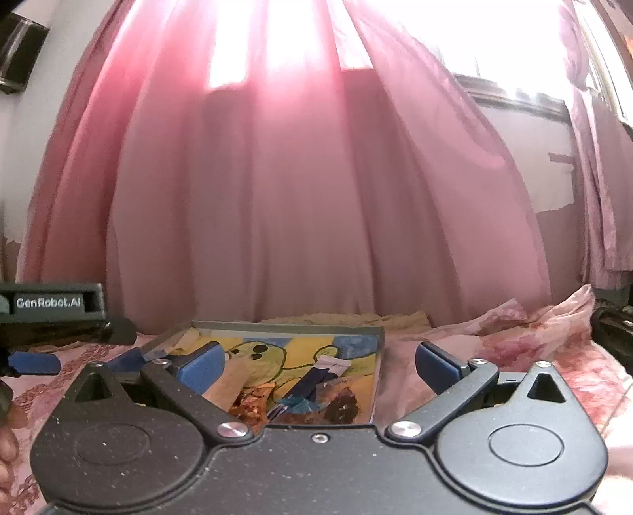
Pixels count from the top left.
### From this vantage point, how far off is the tray at (285, 327) in cm? Tell me briefly.
Depth: 47.4 centimetres.

### The pink curtain at (317, 198) is how far from the camera in cm? Tell me briefly.
Looks like 51.9 centimetres.

### So which is further, the spot at pixel (294, 344) or the dark blue packet at (313, 382)? Tell me briefly.
Farther: the spot at pixel (294, 344)

